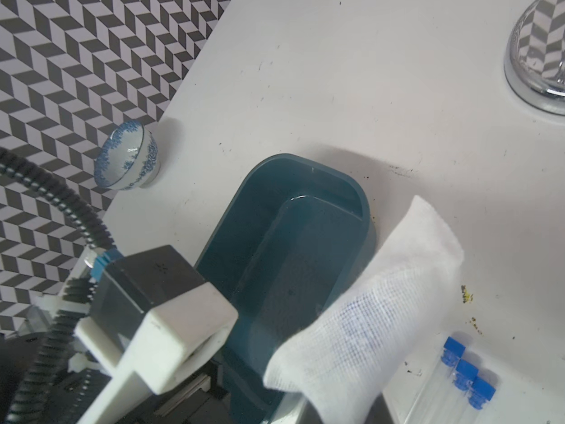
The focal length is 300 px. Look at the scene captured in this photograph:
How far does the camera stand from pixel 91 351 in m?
0.121

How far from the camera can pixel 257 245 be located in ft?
1.259

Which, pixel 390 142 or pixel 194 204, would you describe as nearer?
pixel 390 142

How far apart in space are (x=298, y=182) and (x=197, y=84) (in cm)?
38.8

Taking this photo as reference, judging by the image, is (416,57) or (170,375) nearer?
(170,375)

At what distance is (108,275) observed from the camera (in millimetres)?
116

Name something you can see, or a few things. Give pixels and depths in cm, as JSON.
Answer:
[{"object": "white tissue", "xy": [377, 314], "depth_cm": 8.0}, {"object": "teal tray", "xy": [283, 254], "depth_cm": 36.4}]

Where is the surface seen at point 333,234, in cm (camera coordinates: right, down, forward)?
(6.1, 2.4, 33.8)

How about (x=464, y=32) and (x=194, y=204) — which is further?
(x=194, y=204)

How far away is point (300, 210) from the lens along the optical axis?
373 millimetres

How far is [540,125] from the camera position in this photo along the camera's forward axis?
264 millimetres

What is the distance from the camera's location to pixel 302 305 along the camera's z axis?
1.071 ft

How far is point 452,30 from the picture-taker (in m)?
0.364

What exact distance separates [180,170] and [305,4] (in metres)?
0.346

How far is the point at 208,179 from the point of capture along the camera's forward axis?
49.3 cm

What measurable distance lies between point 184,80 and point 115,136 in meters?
0.180

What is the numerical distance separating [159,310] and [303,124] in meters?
0.362

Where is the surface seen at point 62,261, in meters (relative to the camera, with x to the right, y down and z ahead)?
(-0.409, 0.091, 0.627)
